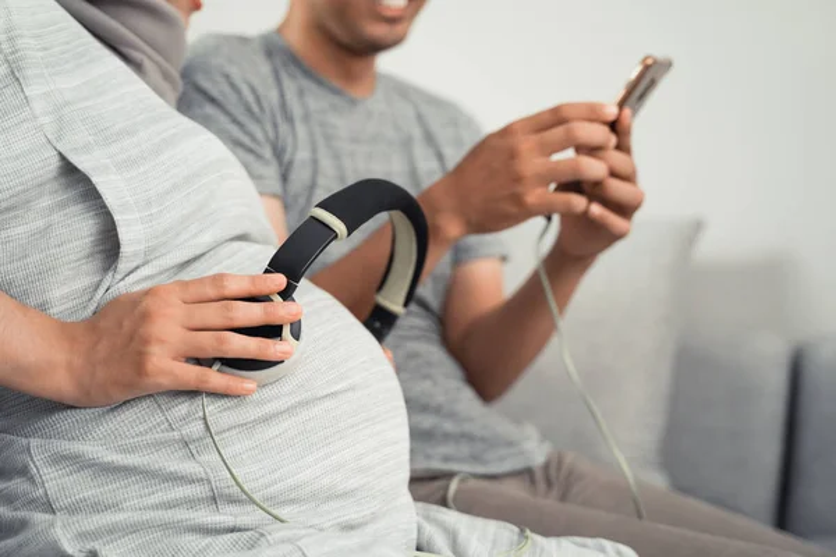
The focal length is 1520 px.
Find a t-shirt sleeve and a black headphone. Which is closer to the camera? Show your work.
T-shirt sleeve: pixel (234, 113), depth ≈ 163.6 cm
Black headphone: pixel (318, 238), depth ≈ 115.7 cm
Depths: 115.7 < 163.6
Closer to the camera: black headphone
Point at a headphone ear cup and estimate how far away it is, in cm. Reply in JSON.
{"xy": [265, 333], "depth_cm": 115.7}
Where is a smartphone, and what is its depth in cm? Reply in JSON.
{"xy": [634, 95], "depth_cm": 151.5}
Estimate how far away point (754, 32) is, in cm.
220.2
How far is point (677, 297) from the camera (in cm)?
199.5
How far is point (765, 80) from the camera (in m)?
2.203
